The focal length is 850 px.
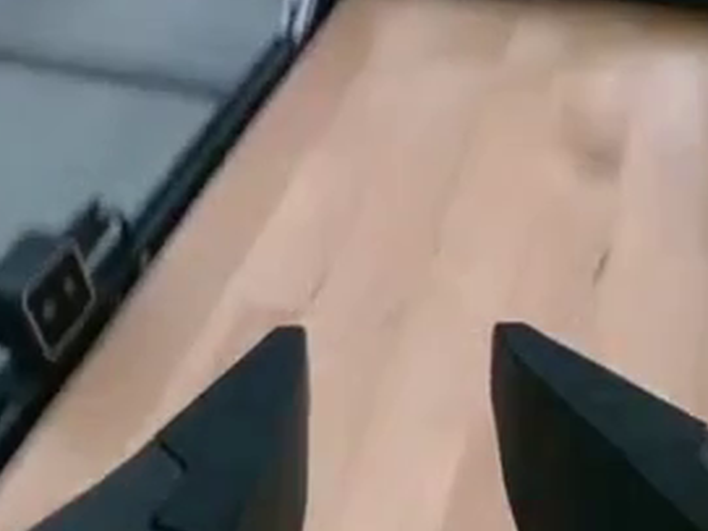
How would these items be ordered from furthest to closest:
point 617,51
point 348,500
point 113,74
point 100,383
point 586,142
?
point 113,74
point 617,51
point 586,142
point 100,383
point 348,500

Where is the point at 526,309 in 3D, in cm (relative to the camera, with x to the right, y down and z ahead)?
(8.8, 2.2, 43.8)

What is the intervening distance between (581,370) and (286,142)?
1.534 feet

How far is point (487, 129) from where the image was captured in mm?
549

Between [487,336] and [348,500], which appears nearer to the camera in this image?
[348,500]

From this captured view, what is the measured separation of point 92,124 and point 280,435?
204.7cm

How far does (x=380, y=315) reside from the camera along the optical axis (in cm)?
43.7

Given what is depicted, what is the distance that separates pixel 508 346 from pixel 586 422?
2.2 centimetres

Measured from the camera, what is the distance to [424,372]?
1.346 ft

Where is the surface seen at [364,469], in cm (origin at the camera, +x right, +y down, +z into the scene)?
(0.4, 8.8, 37.3)

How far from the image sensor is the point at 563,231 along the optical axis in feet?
1.572

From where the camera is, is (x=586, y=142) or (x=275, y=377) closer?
(x=275, y=377)

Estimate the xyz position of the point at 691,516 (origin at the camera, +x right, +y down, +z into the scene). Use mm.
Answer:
(25, 18, 63)

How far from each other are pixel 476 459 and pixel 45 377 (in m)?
0.205

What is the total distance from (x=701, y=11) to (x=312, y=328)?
0.427 metres

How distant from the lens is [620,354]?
41.6cm

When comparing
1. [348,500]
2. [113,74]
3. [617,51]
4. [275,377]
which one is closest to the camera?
[275,377]

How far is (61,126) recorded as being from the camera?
1.993 metres

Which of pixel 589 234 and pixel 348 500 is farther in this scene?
pixel 589 234

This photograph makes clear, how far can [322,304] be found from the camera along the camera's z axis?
44.3 centimetres

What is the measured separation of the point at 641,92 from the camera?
577 mm

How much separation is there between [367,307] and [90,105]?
1.791 meters

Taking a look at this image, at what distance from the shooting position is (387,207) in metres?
0.496
